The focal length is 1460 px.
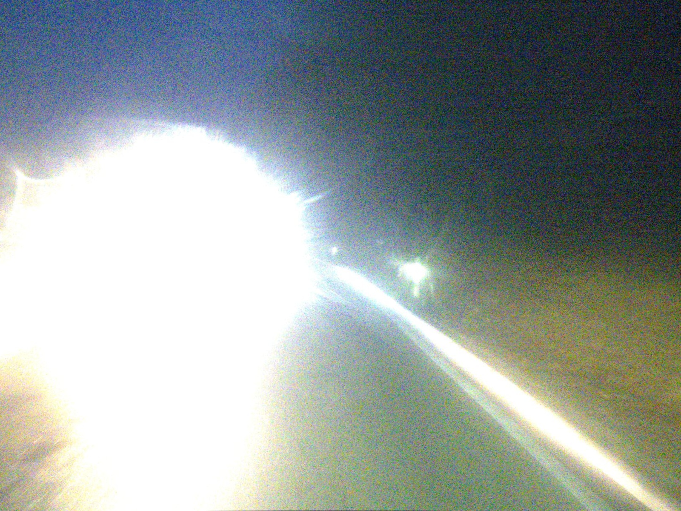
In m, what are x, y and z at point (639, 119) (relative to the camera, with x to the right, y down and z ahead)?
(7.17, -3.26, 35.10)

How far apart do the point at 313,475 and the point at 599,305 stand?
1130cm

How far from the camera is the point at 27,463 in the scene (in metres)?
9.64

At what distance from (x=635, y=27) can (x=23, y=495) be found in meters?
21.8

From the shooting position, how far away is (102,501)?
8.43 metres

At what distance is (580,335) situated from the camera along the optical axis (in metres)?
18.4

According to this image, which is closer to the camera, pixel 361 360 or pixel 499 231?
pixel 361 360

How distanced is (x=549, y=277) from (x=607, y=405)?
48.2 ft

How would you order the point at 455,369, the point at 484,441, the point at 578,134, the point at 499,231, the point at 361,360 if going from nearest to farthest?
the point at 484,441
the point at 455,369
the point at 361,360
the point at 578,134
the point at 499,231

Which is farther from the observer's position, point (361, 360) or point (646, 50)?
point (646, 50)

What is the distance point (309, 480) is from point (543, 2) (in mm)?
24631

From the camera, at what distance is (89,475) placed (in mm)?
9122

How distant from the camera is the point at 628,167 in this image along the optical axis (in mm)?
35340

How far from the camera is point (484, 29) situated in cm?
3475

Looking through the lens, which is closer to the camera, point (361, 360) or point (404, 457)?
point (404, 457)

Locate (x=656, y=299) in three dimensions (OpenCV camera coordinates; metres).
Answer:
(3.77, 0.53, 17.45)

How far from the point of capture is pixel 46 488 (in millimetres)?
8564

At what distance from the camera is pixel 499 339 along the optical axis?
19405mm

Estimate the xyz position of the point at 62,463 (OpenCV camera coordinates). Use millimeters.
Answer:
(-1866, 1383, 9772)

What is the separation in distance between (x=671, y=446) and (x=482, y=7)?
29220 mm

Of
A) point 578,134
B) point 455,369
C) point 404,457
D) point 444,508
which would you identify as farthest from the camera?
point 578,134

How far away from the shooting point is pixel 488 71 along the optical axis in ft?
155

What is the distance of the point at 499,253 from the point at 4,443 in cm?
2573
